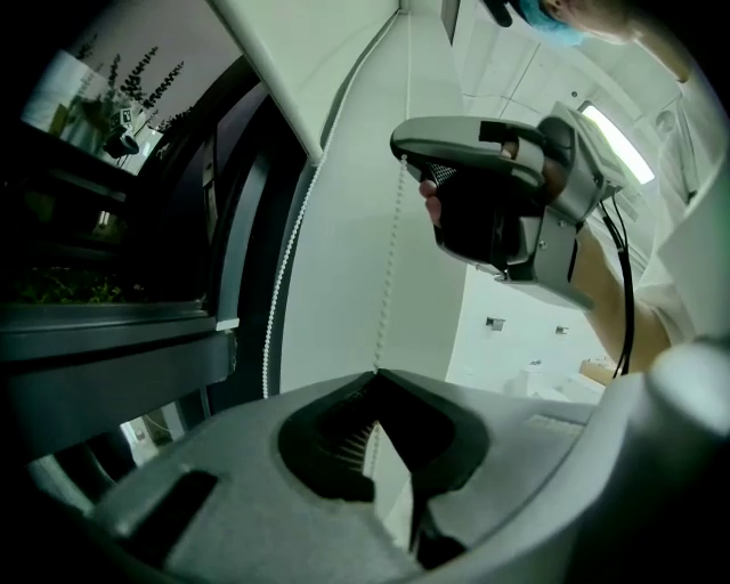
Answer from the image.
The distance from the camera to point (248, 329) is 8 inches.
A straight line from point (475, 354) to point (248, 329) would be 77 inches long.
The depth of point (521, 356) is 59 inches.
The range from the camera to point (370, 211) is 9 inches.
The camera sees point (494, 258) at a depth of 5 inches.
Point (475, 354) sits 62 inches from the camera.
